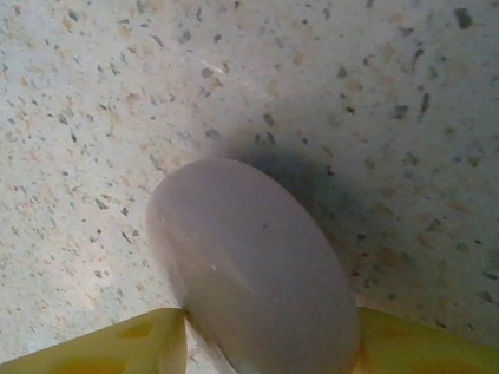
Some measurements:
The distance separating the greyish-lilac case @ column 254, row 277 from the fingertips is 3 centimetres.
